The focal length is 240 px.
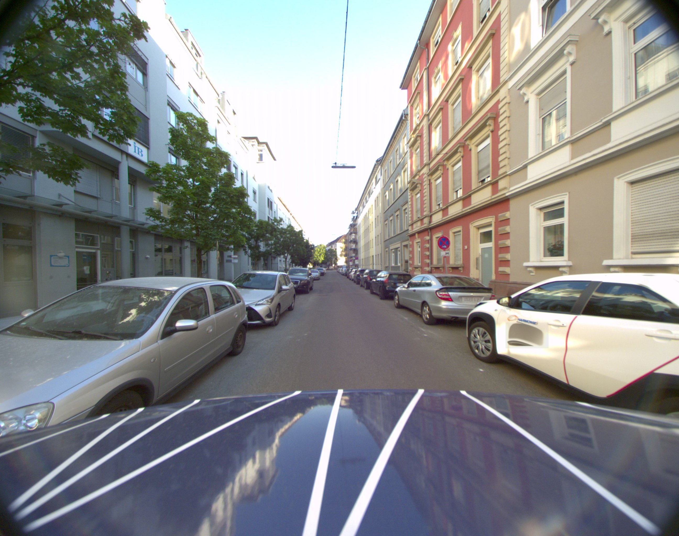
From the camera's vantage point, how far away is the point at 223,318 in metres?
3.94

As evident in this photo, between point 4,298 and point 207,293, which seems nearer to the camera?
point 207,293

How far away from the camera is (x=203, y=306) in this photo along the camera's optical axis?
3481mm

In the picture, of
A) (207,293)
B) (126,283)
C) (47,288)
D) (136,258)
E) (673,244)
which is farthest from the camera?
(136,258)

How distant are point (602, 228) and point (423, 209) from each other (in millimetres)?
11616

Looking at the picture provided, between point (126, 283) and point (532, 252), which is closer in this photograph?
point (532, 252)

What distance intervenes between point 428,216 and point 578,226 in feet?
33.1

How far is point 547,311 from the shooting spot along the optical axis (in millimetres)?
2877

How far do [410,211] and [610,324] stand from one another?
18.8 metres

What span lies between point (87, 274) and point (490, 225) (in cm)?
1910

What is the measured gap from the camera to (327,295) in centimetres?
1445

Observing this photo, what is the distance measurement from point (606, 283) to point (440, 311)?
4.22m

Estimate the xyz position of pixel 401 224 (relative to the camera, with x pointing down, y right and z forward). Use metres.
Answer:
(-4.47, 5.87, 22.97)

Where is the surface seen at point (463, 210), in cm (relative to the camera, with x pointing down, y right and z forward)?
(-310, 634, 1234)

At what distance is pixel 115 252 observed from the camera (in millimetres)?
11096

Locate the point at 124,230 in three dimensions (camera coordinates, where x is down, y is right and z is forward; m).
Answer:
(-1.78, -9.56, 10.55)

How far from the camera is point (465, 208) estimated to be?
12.1m

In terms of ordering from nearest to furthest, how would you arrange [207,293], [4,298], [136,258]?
[207,293]
[4,298]
[136,258]

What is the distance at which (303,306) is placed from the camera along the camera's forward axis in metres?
10.9

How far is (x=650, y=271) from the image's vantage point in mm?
4971

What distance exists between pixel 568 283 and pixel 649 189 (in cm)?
271

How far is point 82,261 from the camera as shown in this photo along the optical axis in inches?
451

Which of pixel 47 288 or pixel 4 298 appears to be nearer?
pixel 4 298
